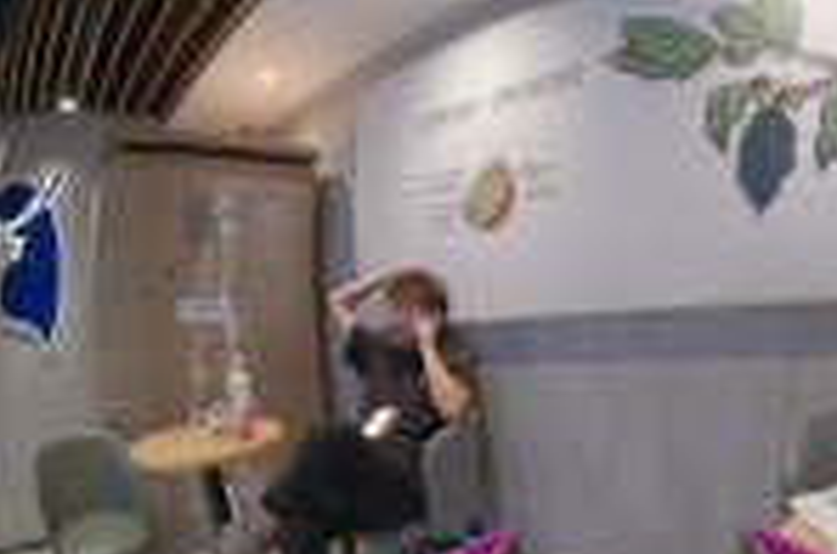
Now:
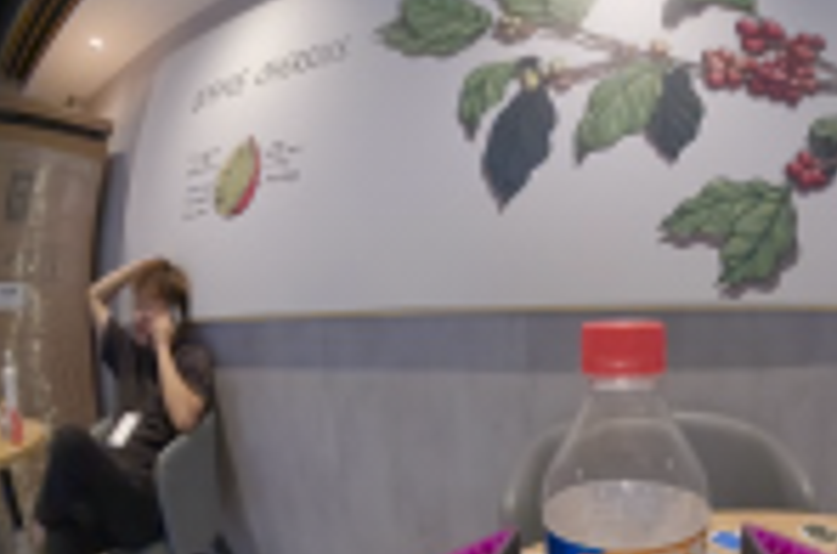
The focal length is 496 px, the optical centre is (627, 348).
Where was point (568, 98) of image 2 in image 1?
[802, 113]
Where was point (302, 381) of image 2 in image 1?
[574, 373]
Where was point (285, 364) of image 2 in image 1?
[556, 358]
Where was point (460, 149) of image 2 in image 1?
[714, 163]
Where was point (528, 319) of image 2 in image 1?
[788, 311]
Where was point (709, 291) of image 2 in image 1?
out of view
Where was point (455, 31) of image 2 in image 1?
[686, 54]
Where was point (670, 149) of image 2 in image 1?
out of view
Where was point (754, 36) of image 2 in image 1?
out of view
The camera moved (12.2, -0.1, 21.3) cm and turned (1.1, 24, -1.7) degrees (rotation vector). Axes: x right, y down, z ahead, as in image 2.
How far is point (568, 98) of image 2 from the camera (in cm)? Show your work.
Match in image 1: (802, 113)
Lens distortion: too large to triangulate
Depth by eye: about 119.7 cm
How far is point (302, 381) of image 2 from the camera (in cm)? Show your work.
Match in image 1: (574, 373)
Lens distortion: too large to triangulate
Depth by eye: about 125.8 cm
